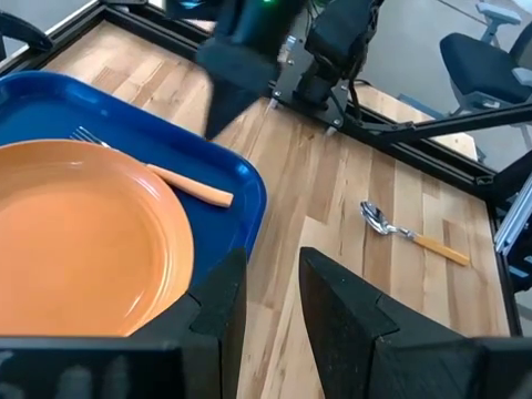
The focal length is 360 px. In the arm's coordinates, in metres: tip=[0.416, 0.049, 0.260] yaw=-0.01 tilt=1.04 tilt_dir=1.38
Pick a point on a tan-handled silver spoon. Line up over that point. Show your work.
Tan-handled silver spoon: pixel (372, 215)
Spot straight below the gripper: below the image
Gap right in the image ≈ 0.258 m
Gap up in the image ≈ 0.250 m
Image right, in the arm's axes = (cos(yaw), sin(yaw)) = (cos(-0.01), sin(-0.01)) = (1.000, -0.010)
Image up, in the arm's axes = (-sin(yaw), cos(yaw)) = (0.010, 1.000)
Move = gap right × image right + gap up × image up = 0.258 × (1.000, -0.010) + 0.250 × (0.010, 1.000) = (0.261, 0.247) m
New position = tip + move = (0.416, 0.049) + (0.261, 0.247) = (0.677, 0.296) m
Distance to move = √(0.261² + 0.247²) = 0.359 m
Lined up to begin with (within 0.02 m)? 0.359 ≥ 0.02, so no
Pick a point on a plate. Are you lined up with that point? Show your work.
Plate: pixel (40, 238)
Spot straight below the gripper: below the image
Gap right in the image ≈ -0.145 m
Gap up in the image ≈ 0.139 m
Image right, in the arm's axes = (cos(yaw), sin(yaw)) = (cos(-0.01), sin(-0.01)) = (1.000, -0.010)
Image up, in the arm's axes = (-sin(yaw), cos(yaw)) = (0.010, 1.000)
Move = gap right × image right + gap up × image up = -0.145 × (1.000, -0.010) + 0.139 × (0.010, 1.000) = (-0.144, 0.140) m
New position = tip + move = (0.416, 0.049) + (-0.144, 0.140) = (0.272, 0.189) m
Distance to move = √((-0.144)² + 0.140²) = 0.201 m
Lined up (within 0.02 m)? 0.201 ≥ 0.02, so no
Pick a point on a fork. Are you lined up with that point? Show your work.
Fork: pixel (205, 193)
Spot straight below the gripper: below the image
Gap right in the image ≈ 0.015 m
Gap up in the image ≈ 0.229 m
Image right, in the arm's axes = (cos(yaw), sin(yaw)) = (cos(-0.01), sin(-0.01)) = (1.000, -0.010)
Image up, in the arm's axes = (-sin(yaw), cos(yaw)) = (0.010, 1.000)
Move = gap right × image right + gap up × image up = 0.015 × (1.000, -0.010) + 0.229 × (0.010, 1.000) = (0.017, 0.229) m
New position = tip + move = (0.416, 0.049) + (0.017, 0.229) = (0.433, 0.278) m
Distance to move = √(0.017² + 0.229²) = 0.230 m
Lined up (within 0.02 m)? 0.230 ≥ 0.02, so no
